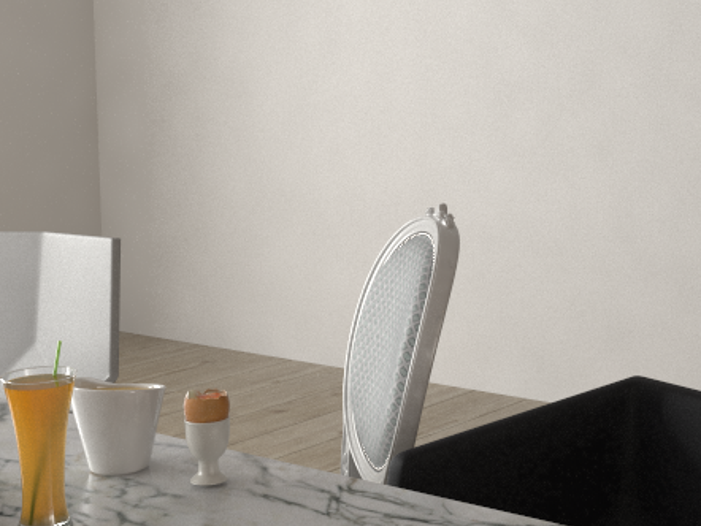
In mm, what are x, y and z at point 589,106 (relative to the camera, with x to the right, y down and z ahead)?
(673, -440, 3922)

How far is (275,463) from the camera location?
167 cm

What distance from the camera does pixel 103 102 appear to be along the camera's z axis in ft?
17.6

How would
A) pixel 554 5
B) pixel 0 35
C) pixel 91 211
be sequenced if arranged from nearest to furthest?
pixel 554 5, pixel 0 35, pixel 91 211

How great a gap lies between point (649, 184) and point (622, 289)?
0.31m

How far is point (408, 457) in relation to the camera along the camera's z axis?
175 cm

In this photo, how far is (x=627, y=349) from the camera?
3947mm

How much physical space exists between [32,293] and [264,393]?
1886mm

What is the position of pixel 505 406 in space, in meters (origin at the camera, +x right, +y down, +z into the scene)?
(0.45, 0.42, 4.14)

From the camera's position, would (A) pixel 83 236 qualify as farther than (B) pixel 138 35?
No

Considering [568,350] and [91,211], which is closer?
[568,350]

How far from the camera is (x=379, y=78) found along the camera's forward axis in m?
4.44

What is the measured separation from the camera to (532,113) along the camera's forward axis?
13.3ft

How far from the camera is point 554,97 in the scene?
400cm

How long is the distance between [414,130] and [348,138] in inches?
11.1

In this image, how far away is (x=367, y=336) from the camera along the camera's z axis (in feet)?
6.90

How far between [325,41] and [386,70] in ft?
0.90

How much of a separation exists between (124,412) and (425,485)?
0.39m

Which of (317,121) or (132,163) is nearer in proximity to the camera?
(317,121)

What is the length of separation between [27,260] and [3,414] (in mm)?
680

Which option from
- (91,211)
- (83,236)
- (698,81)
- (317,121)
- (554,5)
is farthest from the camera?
(91,211)

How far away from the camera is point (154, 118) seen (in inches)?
204

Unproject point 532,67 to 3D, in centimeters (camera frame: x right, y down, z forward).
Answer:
(53, -57, 404)
